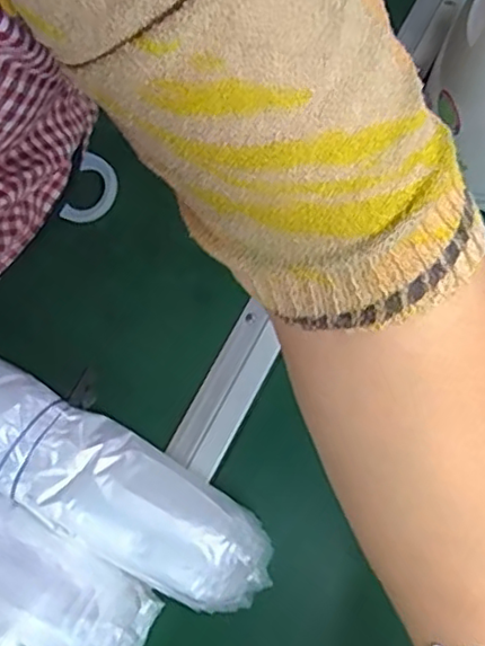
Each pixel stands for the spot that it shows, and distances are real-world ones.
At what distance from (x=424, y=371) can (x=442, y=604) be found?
96 mm

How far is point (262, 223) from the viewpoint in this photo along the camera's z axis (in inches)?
8.90

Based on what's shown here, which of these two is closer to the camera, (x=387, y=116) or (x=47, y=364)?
(x=387, y=116)

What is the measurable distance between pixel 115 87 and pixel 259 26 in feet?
0.161

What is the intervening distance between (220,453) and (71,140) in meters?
0.254

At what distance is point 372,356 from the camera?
0.243 metres

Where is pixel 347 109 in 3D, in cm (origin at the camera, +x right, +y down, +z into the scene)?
(3.4, -6.8, 20.3)

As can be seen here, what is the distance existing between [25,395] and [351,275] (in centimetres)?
33.3

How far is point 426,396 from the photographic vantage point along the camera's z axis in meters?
0.240

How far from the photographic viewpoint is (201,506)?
0.462m

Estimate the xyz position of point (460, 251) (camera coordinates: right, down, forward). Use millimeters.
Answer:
(78, -25, 231)

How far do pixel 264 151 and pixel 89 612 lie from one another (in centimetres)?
34.7

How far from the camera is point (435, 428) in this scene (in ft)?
0.802

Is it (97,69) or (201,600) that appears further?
(201,600)

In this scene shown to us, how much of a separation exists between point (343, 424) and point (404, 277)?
2.68 inches

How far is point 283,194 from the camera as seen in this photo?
0.706ft

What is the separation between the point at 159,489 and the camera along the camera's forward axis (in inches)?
18.43

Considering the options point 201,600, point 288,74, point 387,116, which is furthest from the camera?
point 201,600

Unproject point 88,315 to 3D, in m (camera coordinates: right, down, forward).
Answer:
(-0.122, -0.008, 0.545)

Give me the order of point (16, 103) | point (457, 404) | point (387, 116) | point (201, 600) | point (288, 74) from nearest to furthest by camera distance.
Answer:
point (288, 74)
point (387, 116)
point (457, 404)
point (16, 103)
point (201, 600)

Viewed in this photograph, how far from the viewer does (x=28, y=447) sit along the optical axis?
48.5 centimetres

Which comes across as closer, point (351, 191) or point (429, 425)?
point (351, 191)

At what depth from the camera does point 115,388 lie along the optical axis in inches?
21.25
